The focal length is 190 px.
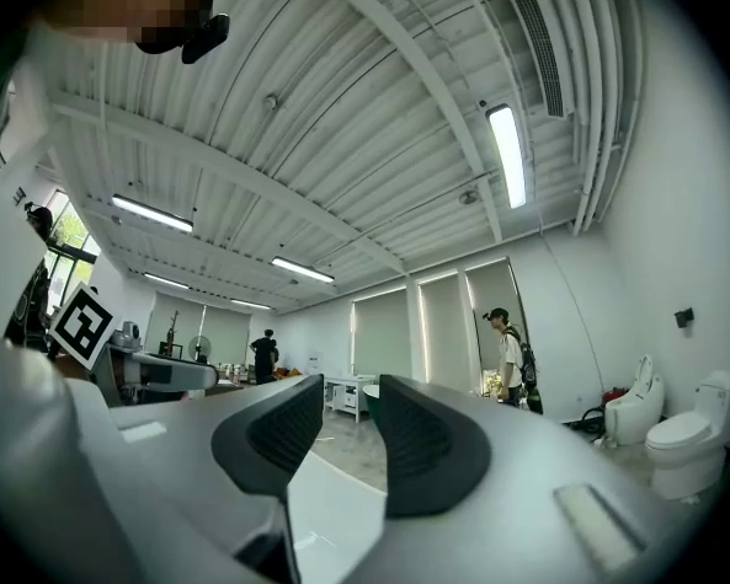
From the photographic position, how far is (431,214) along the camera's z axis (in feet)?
7.43

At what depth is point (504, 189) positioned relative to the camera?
1.77m

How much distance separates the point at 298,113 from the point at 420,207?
1468mm

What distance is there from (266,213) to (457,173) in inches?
90.68

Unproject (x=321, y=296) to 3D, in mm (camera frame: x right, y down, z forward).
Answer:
(-1128, 133, 4771)

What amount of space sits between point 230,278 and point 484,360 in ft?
17.51

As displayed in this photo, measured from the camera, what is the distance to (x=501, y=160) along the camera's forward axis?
45.42 inches

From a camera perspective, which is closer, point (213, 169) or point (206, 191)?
point (213, 169)

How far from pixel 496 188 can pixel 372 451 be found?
3487 millimetres

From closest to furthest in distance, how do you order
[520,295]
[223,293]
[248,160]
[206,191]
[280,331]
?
[248,160] → [206,191] → [520,295] → [223,293] → [280,331]

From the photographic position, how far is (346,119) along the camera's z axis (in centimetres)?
115.2

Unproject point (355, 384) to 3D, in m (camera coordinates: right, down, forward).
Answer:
(-0.163, 1.707, 3.245)

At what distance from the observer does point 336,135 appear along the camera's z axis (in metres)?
1.27

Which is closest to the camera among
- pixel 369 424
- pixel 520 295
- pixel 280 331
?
pixel 520 295

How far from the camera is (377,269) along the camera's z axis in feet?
12.24

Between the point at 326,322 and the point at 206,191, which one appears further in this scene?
the point at 326,322

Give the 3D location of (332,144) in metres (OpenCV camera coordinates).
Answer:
(-0.261, -1.306, 1.349)

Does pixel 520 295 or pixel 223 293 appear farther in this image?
pixel 223 293

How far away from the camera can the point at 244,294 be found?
169.85 inches

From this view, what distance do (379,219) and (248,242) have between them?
83.67 inches

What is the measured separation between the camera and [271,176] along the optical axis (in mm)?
1587

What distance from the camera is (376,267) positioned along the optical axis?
363.4cm

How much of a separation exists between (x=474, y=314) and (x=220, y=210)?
13.246 ft
